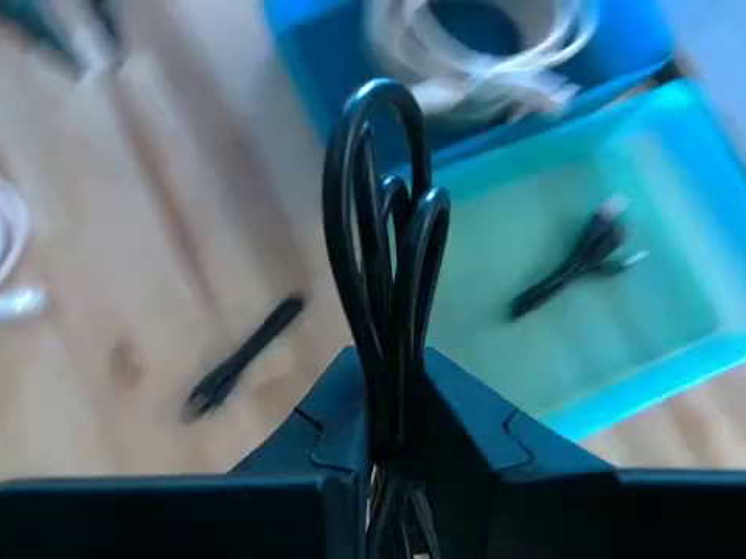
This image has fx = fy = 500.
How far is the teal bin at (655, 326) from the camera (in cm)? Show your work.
True span ≈ 20.2 cm
Edges: (542, 134), (664, 398)
Span in the image = sqrt((664 - 542)^2 + (398 - 134)^2) = 291 px
Depth = focal length * true span / span in the image = 500 * 20.2 / 291 = 34.7 cm
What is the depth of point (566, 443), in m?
0.065
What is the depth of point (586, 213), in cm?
39.1
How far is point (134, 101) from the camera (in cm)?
39.1
